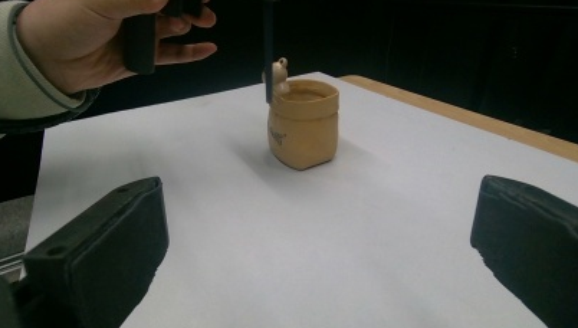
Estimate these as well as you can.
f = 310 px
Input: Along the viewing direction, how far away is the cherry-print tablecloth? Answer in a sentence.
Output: This photo doesn't show any cherry-print tablecloth.
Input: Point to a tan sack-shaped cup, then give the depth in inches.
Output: (302, 125), 12.2 inches
